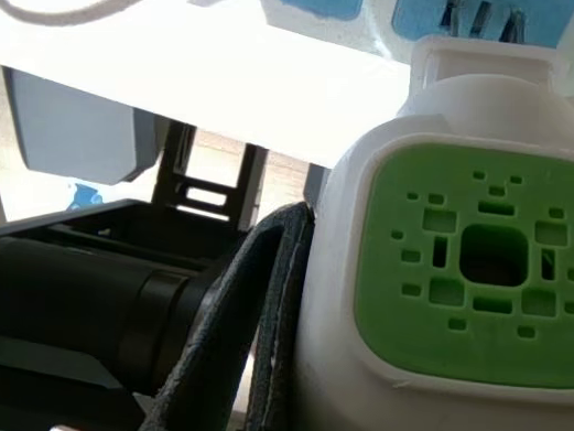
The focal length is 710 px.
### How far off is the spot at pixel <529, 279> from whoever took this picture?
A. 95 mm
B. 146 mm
A

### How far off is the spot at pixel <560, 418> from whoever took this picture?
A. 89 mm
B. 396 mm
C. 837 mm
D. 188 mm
A

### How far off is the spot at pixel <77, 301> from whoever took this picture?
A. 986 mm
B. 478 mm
B

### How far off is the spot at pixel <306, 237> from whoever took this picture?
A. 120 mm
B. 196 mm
A

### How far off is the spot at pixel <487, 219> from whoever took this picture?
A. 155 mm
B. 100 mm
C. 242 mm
B

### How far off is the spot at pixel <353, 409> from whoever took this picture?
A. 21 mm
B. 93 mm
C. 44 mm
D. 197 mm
B

